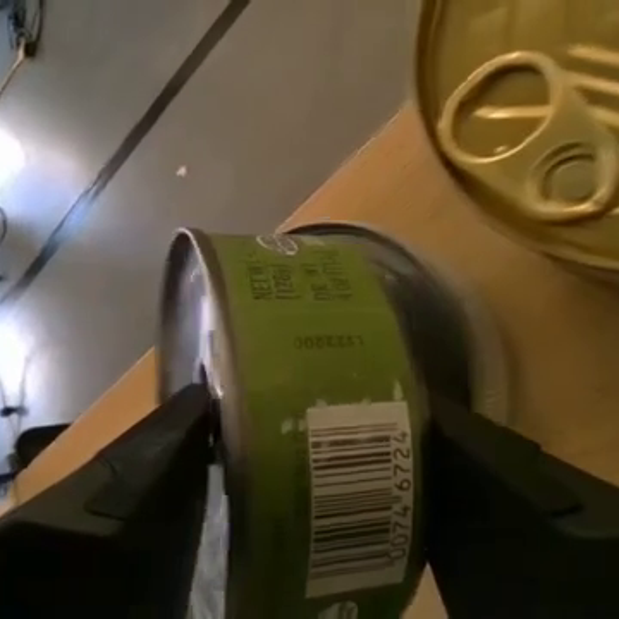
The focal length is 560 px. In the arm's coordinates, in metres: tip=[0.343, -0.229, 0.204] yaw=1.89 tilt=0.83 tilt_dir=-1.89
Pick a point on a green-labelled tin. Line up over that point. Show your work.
Green-labelled tin: pixel (317, 413)
Spot straight below the gripper: (461, 392)
Gap right in the picture: about 0.018 m, after correcting for the viewing angle (in raw pixels, the point is left of the landing spot)
Gap up in the picture: about 0.001 m
Picture right, in the arm's axes = (cos(yaw), sin(yaw)) = (cos(1.89), sin(1.89)) = (-0.314, 0.949)
Picture up, in the arm's axes = (-sin(yaw), cos(yaw)) = (-0.949, -0.314)
Move = gap right * picture right + gap up * picture up = 0.018 * (-0.314, 0.949) + 0.001 * (-0.949, -0.314) = (-0.007, 0.017) m
Goal = tip + move = (0.343, -0.229) + (-0.007, 0.017) = (0.336, -0.212) m
Length of the move = sqrt((-0.007)^2 + 0.017^2) = 0.018 m
Lined up to begin with (within 0.02 m)? 0.018 < 0.02, so yes
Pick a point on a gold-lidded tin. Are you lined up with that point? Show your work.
Gold-lidded tin: pixel (611, 128)
Spot straight below the gripper: (461, 392)
Gap right in the picture: about 0.053 m
Gap up in the picture: about 0.045 m
Picture right, in the arm's axes = (cos(yaw), sin(yaw)) = (cos(1.89), sin(1.89)) = (-0.314, 0.949)
Picture up, in the arm's axes = (-sin(yaw), cos(yaw)) = (-0.949, -0.314)
Move = gap right * picture right + gap up * picture up = 0.053 * (-0.314, 0.949) + 0.045 * (-0.949, -0.314) = (-0.059, 0.036) m
Goal = tip + move = (0.343, -0.229) + (-0.059, 0.036) = (0.284, -0.193) m
Length of the move = sqrt((-0.059)^2 + 0.036^2) = 0.069 m
Lined up (within 0.02 m)? 0.069 >= 0.02, so no
